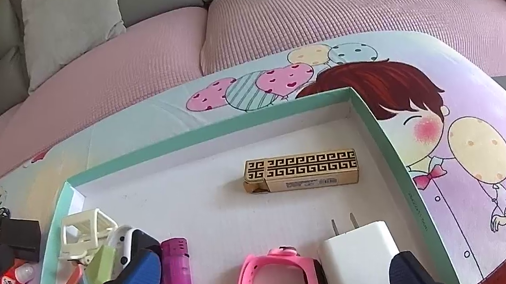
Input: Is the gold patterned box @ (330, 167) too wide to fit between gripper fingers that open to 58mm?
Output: No
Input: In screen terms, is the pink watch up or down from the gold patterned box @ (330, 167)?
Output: Down
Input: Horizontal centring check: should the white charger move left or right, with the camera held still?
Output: Left
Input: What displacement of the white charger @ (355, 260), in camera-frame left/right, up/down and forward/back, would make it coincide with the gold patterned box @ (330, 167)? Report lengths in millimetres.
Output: 3mm left / 48mm up / 52mm forward
